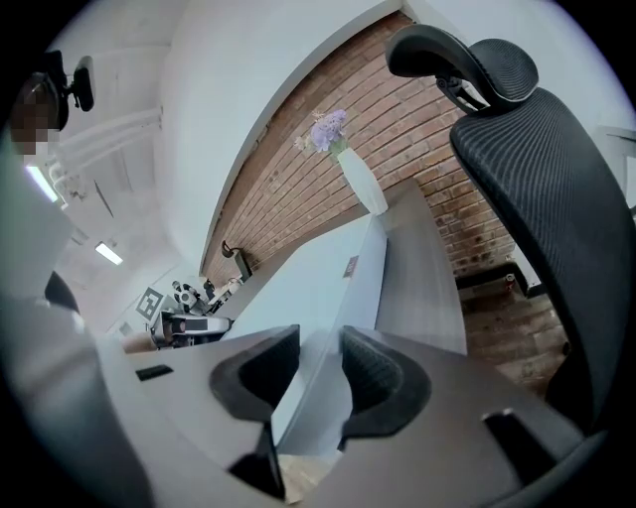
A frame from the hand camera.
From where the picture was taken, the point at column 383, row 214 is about 0.414 m away.
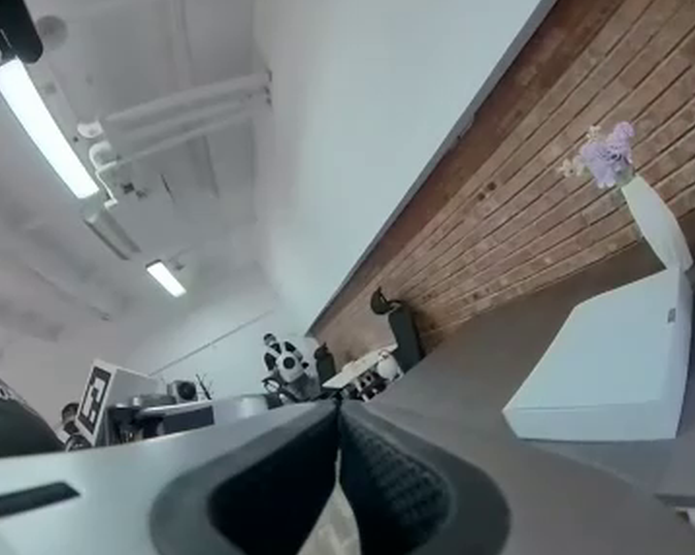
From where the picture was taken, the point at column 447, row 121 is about 0.945 m away.
